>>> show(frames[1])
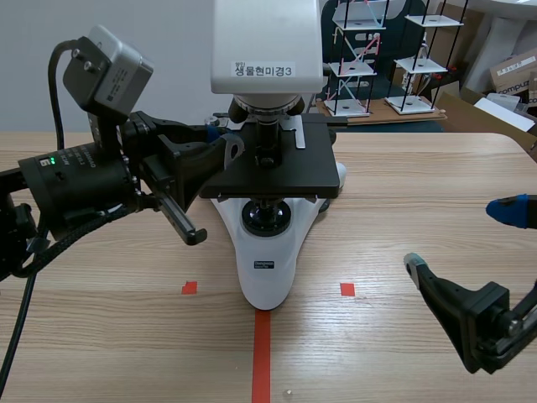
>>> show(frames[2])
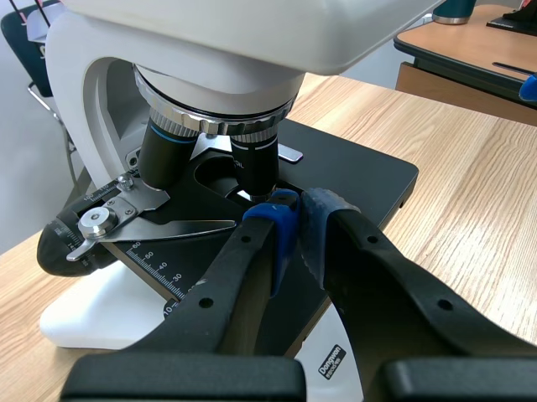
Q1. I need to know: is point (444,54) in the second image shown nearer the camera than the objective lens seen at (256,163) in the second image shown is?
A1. no

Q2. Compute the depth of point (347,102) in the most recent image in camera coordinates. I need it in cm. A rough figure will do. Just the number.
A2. 61

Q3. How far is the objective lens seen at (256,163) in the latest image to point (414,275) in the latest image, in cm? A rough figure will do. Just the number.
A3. 11

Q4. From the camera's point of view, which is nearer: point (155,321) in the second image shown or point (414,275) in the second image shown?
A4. point (414,275) in the second image shown

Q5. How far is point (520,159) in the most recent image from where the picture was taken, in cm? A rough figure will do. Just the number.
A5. 47

